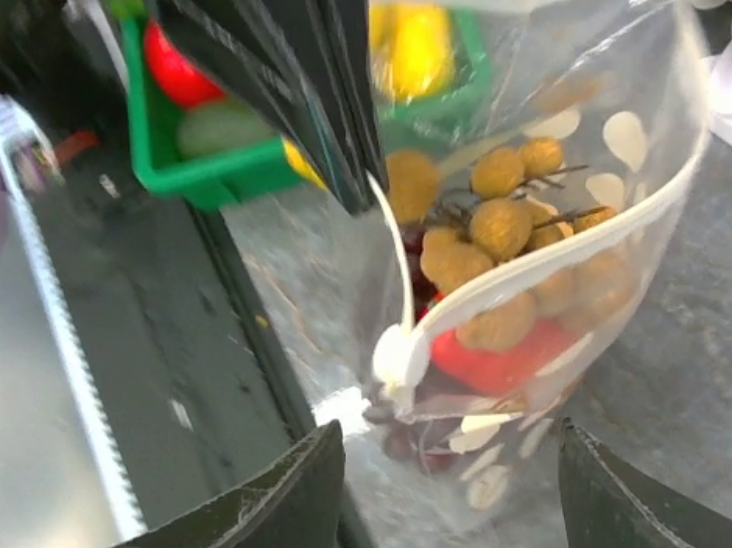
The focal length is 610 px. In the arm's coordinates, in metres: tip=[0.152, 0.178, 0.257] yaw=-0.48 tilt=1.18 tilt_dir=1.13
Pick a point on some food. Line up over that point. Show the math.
Food: at (183, 83)
Where the gripper would land: (491, 508)
Error right in the picture ≈ -0.208 m
Error up in the picture ≈ 0.291 m
Picture right, in the arm's axes = (cos(yaw), sin(yaw)) = (cos(-0.48), sin(-0.48)) = (0.887, -0.462)
Picture up, in the arm's axes = (-sin(yaw), cos(yaw)) = (0.462, 0.887)
Move = error right * picture right + error up * picture up = -0.208 * (0.887, -0.462) + 0.291 * (0.462, 0.887) = (-0.050, 0.354) m
New position = tip + move = (0.152, 0.178) + (-0.050, 0.354) = (0.102, 0.532) m
Length of the move = sqrt((-0.050)^2 + 0.354^2) = 0.358 m
Lined up to begin with (within 0.02 m)? 0.358 >= 0.02, so no
